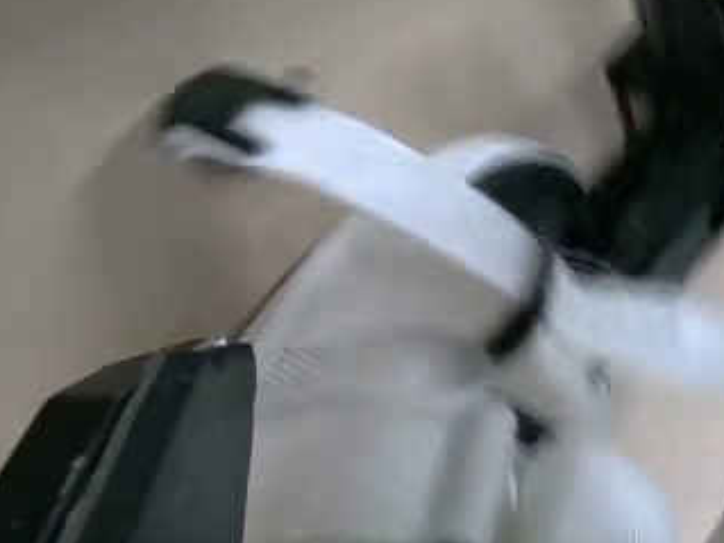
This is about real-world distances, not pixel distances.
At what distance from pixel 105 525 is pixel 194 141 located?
0.071 m

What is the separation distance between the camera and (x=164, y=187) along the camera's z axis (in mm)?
152

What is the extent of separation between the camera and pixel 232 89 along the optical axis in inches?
4.88

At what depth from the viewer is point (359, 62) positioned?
187 millimetres

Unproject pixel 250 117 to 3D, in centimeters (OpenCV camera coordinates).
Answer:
(-1.5, -2.0, 12.1)

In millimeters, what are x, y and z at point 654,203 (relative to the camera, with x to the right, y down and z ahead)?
(61, -14, 181)

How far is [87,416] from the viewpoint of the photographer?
74 mm

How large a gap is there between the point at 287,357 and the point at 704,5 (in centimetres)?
11.3

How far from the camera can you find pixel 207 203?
0.158 metres

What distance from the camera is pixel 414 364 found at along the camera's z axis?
0.531 ft

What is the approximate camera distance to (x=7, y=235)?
13.3 cm

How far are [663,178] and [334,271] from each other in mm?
74

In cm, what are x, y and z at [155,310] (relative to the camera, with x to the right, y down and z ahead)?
(-3.4, 0.6, 15.1)

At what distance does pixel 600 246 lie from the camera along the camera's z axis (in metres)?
0.180

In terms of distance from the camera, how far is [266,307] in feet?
0.538
